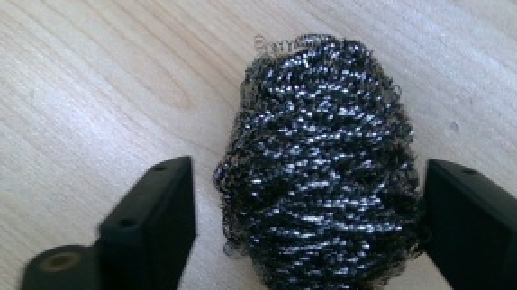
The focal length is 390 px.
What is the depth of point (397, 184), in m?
0.080
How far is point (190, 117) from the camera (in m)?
0.131
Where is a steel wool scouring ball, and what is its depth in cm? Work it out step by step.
Location: (321, 172)
Opposite edges: (213, 178), (418, 178)
Size in the image = 418 − 213 = 205 px
Physical size ≈ 4.3 cm
Distance = focal length × physical size / size in the image = 390 × 4.3 / 205 = 8.2 cm
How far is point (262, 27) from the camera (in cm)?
12.7
